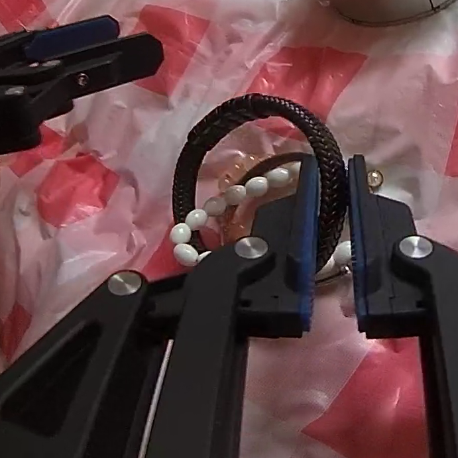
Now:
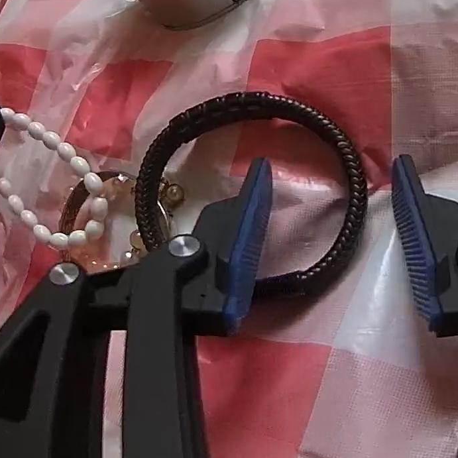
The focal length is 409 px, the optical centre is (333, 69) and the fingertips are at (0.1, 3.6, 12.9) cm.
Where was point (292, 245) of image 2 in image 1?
out of view
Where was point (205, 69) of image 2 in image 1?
[415, 68]
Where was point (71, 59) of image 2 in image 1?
[241, 35]
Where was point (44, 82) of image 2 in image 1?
[204, 53]
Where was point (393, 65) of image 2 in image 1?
out of view
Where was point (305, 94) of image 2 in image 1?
out of view
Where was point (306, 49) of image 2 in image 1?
out of view
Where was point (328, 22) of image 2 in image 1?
out of view
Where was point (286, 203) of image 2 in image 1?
out of view
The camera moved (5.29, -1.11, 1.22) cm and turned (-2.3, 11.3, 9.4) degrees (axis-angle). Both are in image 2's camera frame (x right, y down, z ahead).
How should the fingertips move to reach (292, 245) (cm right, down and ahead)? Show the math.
Match in image 1: out of view, so can't triangulate
Depth ≈ 11.6 cm
Right of the camera ≈ -1.2 cm
Down from the camera ≈ 5.3 cm
Offset = (right, down, depth) - fingertips = (-1.2, 5.3, 11.6) - (0.1, 3.6, 12.9) = (-1.3, 1.7, -1.3) cm
Is that point where the fingertips would close? maybe
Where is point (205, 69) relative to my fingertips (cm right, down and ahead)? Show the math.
Match in image 1: (415, 68)
Lens distortion: small
With the camera's turn undone = (415, 68) rotated by (2.3, -11.3, -9.4) degrees = (331, 45)
Parallax in x = 331 - 205 = 126 px
Pixels from centre = 331 - 333 = -2 px
Depth = (focal length * move right - pixels from centre * move ahead) / parallax = (409 * 5.29 - (-2) * 1.22) / 126 = (2163.61 - (-2.44)) / 126 = 2166.05 / 126 = 17.2 cm
Right of the camera = (x - centre x) * depth / focal length = (205 - 333) * 17.2 / 409 = -5.4 cm
Down from the camera = (y - centre y) * depth / focal length = (69 - 69) * 17.2 / 409 = 0.0 cm
Offset = (right, down, depth) - fingertips = (-5.4, 0.0, 17.2) - (0.1, 3.6, 12.9) = (-5.5, -3.6, 4.3) cm
Is that point where the fingertips would close? no
